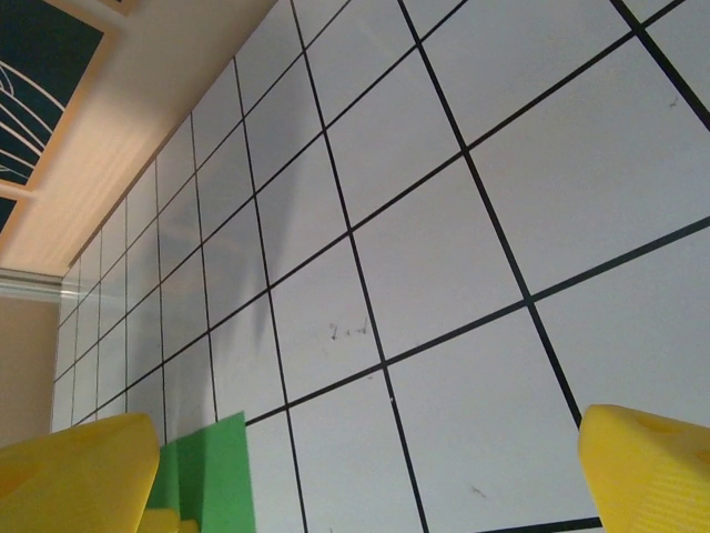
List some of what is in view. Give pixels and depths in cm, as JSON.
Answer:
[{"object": "sheet", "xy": [211, 478], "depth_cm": 38.5}]

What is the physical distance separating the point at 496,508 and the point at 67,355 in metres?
0.76

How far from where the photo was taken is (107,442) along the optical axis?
78mm

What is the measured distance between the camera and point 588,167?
0.21 metres

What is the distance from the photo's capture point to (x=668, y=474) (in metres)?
0.07

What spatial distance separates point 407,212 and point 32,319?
2.831 feet

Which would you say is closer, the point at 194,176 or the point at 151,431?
the point at 151,431

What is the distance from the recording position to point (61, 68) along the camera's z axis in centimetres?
50.5

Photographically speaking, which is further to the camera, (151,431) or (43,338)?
(43,338)

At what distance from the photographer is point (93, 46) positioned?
489 mm

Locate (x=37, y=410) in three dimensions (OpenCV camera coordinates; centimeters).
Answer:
(-56.7, 24.8, 77.5)

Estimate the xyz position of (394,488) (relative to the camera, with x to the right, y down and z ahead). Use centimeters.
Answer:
(2.3, 12.8, 25.7)

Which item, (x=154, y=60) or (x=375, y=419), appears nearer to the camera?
(x=375, y=419)

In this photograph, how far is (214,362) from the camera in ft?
1.36

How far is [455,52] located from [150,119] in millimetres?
459

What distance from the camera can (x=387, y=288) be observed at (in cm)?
28.8

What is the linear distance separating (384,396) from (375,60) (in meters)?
0.25

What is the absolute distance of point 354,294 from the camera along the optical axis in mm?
307
